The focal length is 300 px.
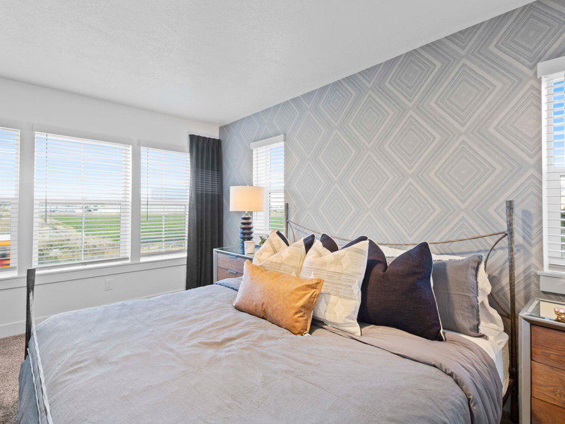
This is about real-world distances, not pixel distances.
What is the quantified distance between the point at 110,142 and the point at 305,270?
3093mm

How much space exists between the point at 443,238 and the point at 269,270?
1325 millimetres

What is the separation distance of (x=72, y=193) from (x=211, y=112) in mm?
1925

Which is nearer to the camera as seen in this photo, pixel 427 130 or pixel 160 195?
pixel 427 130

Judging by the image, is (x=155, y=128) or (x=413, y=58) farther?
(x=155, y=128)

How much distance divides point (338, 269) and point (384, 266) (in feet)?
0.87

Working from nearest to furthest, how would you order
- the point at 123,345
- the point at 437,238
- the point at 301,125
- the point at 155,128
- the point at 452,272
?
1. the point at 123,345
2. the point at 452,272
3. the point at 437,238
4. the point at 301,125
5. the point at 155,128

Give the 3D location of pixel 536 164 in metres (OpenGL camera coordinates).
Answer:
(1.55, 0.29, -1.86)

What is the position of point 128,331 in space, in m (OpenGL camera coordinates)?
(-0.81, -0.63, -1.55)

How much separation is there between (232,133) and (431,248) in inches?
123

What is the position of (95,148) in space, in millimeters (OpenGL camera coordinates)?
(-2244, 764, -3505)

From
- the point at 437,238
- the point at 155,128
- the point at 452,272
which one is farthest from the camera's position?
the point at 155,128

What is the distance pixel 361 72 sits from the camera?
2736 millimetres

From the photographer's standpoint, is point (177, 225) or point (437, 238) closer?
point (437, 238)

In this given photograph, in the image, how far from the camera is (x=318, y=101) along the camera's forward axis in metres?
3.12

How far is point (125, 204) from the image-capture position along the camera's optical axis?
376 cm

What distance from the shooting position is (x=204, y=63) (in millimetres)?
2566

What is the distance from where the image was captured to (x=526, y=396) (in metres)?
1.46

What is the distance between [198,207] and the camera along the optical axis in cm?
425

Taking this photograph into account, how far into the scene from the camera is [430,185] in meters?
2.30

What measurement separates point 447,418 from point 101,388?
123cm

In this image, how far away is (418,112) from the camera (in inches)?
92.9

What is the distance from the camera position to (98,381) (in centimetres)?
109
